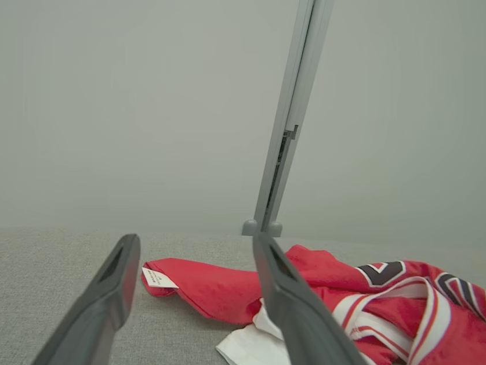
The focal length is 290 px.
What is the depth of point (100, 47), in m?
0.588
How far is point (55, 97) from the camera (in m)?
0.622
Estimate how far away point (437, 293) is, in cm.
23.7
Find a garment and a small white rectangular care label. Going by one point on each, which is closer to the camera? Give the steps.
Garment: pixel (420, 318), depth ≈ 23.7 cm
Small white rectangular care label: pixel (158, 280), depth ≈ 26.7 cm
Comparison: 23.7 < 26.7
Closer to the camera: garment
